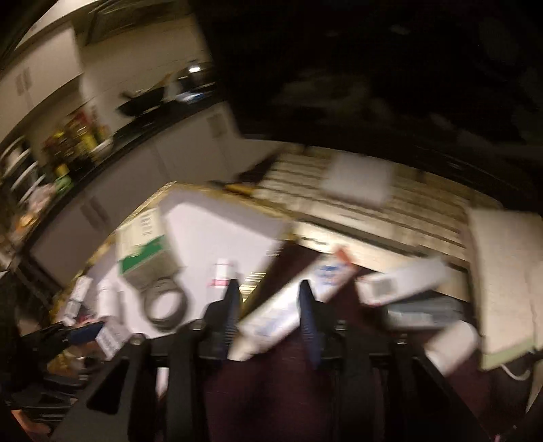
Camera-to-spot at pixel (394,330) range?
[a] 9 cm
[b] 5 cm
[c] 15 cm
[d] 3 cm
c

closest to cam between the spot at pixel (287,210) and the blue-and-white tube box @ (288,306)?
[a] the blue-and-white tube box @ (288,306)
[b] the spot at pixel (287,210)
a

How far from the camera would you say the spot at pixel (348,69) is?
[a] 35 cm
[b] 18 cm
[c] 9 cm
b

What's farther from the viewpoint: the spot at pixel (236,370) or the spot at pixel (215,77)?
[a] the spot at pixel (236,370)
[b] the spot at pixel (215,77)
b

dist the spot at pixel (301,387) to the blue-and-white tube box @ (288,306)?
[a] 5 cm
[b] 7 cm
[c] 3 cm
b

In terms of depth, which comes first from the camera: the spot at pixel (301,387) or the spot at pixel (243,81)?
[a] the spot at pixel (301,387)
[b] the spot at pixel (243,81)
a

